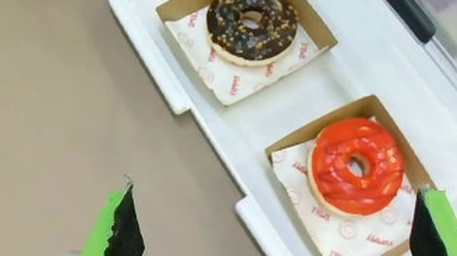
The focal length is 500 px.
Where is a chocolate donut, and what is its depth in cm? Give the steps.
Pixel: (251, 17)
Edges: (206, 24), (297, 24)
Span in pixels = 297 - 206 = 91 px
Actual span: about 9.2 cm
Depth = focal length * actual span / span in pixels = 500 * 9.2 / 91 = 50.5 cm
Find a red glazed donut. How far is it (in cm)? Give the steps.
Pixel: (346, 142)
Edges: (355, 118), (355, 214)
Span in pixels = 214 - 118 = 96 px
Actual span: about 9.0 cm
Depth = focal length * actual span / span in pixels = 500 * 9.0 / 96 = 46.9 cm
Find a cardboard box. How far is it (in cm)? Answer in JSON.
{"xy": [368, 107], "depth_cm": 48.8}
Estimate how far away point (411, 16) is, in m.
0.34
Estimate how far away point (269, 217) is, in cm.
43.8
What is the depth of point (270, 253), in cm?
41.5
